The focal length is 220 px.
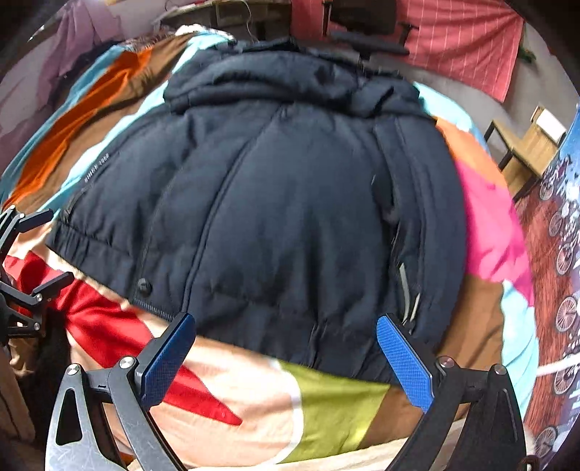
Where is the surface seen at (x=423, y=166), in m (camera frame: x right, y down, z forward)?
(0.144, -0.089, 0.189)

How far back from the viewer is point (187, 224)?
147 mm

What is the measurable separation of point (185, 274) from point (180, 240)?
0.98 inches

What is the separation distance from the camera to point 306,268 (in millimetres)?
146

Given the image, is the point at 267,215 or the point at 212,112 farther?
the point at 212,112

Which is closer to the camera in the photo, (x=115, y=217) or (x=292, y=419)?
(x=292, y=419)

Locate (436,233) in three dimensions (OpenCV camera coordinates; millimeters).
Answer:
(126, -15, 156)

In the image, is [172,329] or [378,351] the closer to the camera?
[172,329]

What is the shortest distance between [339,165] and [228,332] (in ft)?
0.473

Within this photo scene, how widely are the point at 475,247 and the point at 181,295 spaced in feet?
0.971

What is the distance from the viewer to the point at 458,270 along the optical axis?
14.2 centimetres

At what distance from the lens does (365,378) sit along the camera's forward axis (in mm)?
145

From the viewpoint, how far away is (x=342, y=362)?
0.146 meters

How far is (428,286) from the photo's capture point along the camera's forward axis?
14.6 centimetres

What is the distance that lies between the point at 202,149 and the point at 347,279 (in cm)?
17.2

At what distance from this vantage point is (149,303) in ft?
0.474

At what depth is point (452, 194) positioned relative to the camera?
0.165m

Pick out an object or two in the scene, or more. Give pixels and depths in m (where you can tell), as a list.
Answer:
- desk (224,17)
- red wall cloth (464,36)
- multicoloured bedspread (326,405): 0.139 m
- wooden chair (533,144)
